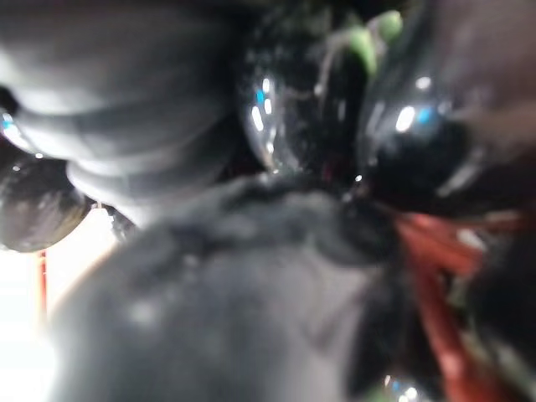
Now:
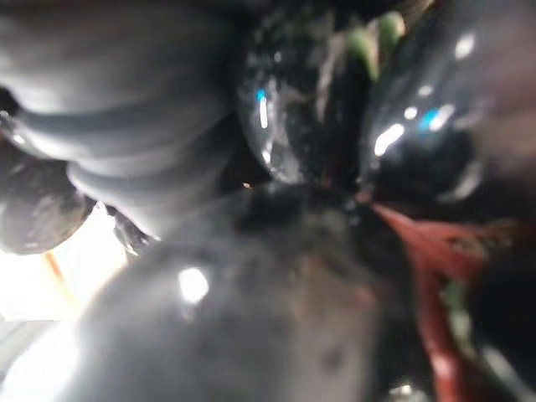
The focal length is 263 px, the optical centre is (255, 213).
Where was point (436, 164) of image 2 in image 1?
on the gripper
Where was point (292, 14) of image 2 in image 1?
on the gripper
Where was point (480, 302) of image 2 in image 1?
on the gripper
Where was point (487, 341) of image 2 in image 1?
on the gripper
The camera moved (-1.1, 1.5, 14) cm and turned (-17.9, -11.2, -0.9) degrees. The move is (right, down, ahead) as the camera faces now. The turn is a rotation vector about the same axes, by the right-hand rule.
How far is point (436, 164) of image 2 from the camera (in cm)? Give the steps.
Same point in image 1: it moves with the camera, so can't triangulate
Depth: about 5.7 cm
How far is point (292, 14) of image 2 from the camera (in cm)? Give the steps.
Same point in image 1: it moves with the camera, so can't triangulate
Depth: about 6.1 cm
